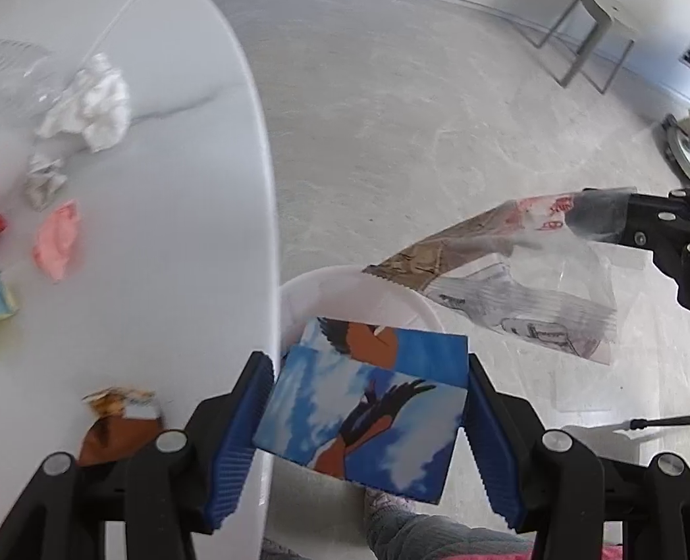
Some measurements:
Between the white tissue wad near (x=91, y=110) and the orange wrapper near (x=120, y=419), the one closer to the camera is the orange wrapper.
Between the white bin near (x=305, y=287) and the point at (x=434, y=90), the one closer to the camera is the white bin near (x=305, y=287).
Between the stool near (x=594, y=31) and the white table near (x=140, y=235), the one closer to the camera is the white table.
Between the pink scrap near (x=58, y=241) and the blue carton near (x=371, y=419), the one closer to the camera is the blue carton.
